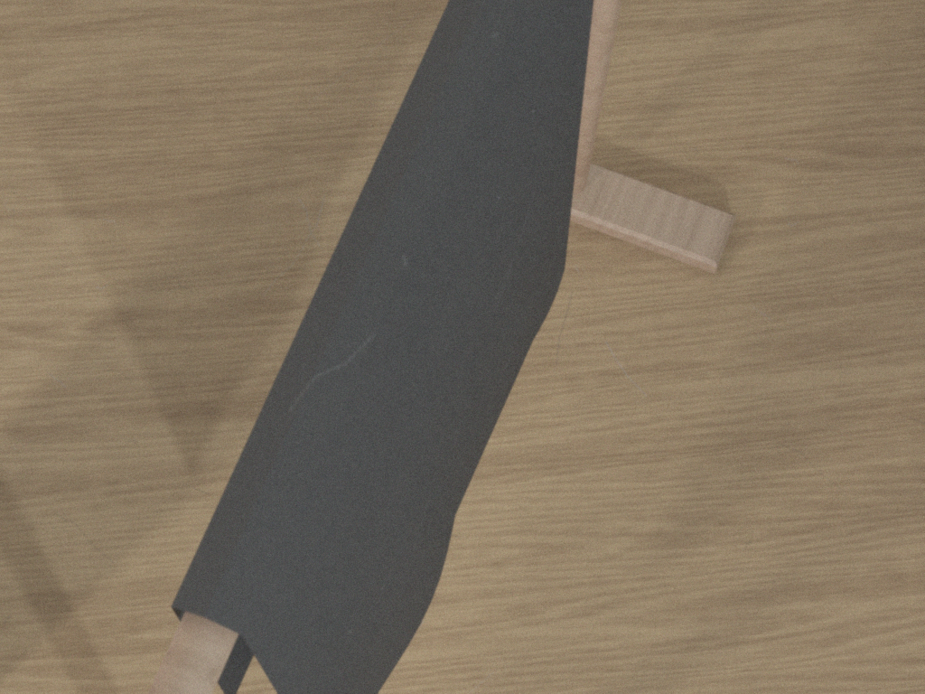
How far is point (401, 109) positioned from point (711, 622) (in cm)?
43.5

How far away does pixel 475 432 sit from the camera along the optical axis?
66.9 cm

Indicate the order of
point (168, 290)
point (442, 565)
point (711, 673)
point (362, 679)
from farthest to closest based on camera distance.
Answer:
point (168, 290) > point (711, 673) > point (442, 565) > point (362, 679)

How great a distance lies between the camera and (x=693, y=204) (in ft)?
2.80

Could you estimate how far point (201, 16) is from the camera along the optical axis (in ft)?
2.94

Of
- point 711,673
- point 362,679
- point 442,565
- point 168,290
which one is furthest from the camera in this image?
point 168,290

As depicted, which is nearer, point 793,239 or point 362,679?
point 362,679

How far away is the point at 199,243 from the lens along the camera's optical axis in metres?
0.85

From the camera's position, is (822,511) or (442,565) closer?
(442,565)

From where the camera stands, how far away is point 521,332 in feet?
2.25

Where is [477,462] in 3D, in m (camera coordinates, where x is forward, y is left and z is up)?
(0.720, -0.006, -0.047)

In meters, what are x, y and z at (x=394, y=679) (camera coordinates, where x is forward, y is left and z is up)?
(0.785, 0.031, -0.150)

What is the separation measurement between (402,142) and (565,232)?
0.963 ft

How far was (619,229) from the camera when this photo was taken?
33.44 inches

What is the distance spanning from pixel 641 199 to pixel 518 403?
4.67 inches

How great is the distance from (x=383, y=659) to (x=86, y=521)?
211 mm

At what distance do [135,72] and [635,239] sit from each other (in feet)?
0.88

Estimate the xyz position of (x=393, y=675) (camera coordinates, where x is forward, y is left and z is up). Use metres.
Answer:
(0.786, 0.031, -0.148)

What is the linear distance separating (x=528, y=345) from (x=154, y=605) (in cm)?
21.4

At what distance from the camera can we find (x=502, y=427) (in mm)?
826

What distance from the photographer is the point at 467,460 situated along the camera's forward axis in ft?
2.23

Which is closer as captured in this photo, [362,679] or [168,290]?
[362,679]

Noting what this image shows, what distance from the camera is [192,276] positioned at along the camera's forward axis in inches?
33.42
